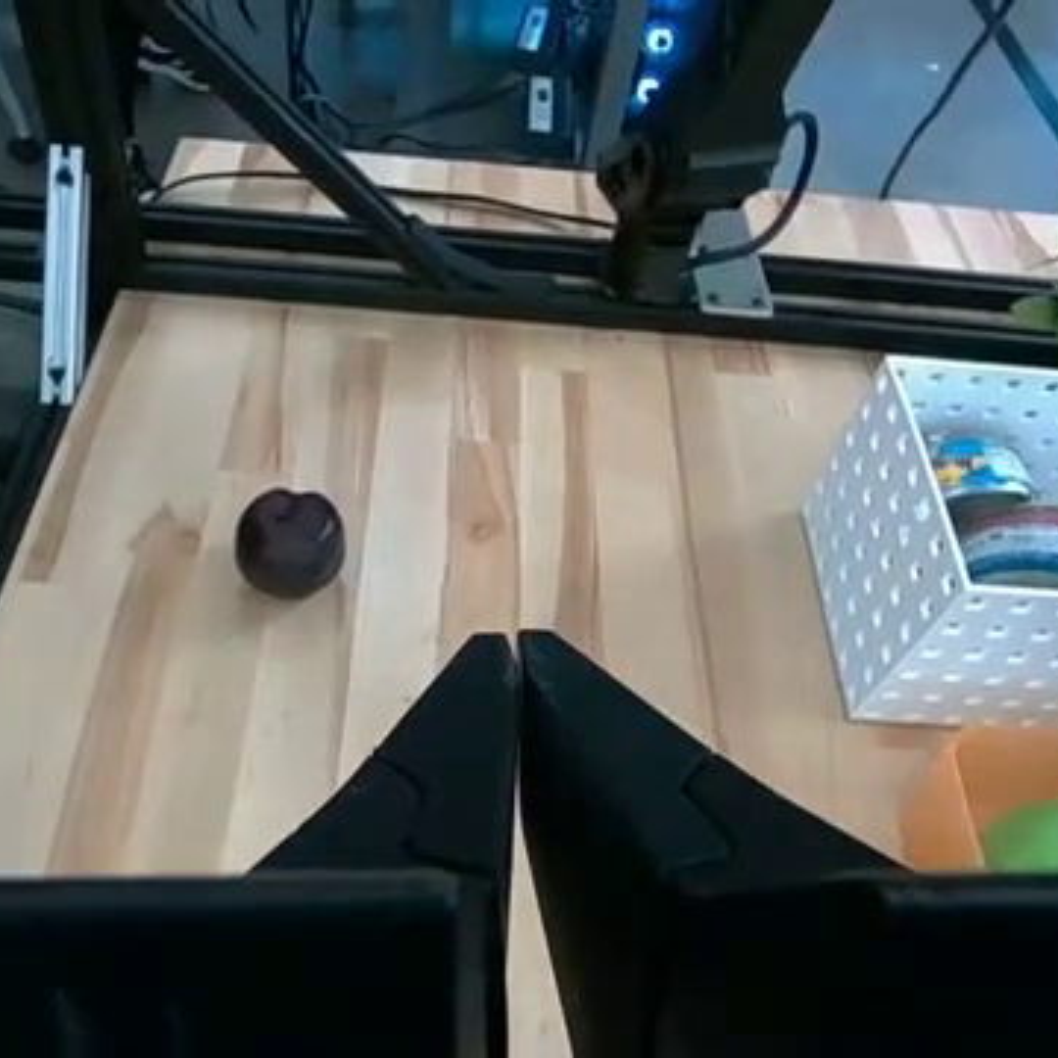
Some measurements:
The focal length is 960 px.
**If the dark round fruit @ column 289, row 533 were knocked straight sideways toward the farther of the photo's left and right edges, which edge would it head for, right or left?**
right

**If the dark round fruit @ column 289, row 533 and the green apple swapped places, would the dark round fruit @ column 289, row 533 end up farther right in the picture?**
yes

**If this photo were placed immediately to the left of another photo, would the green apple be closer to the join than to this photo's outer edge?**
yes

